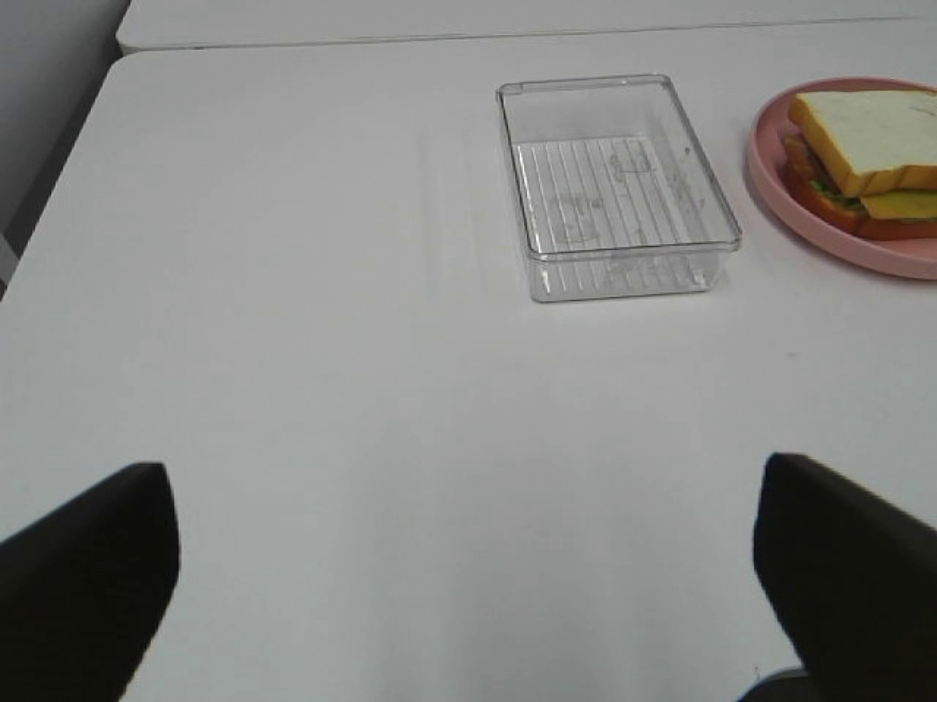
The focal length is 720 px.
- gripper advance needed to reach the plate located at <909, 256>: 0.338 meters.
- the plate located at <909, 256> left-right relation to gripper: Right.
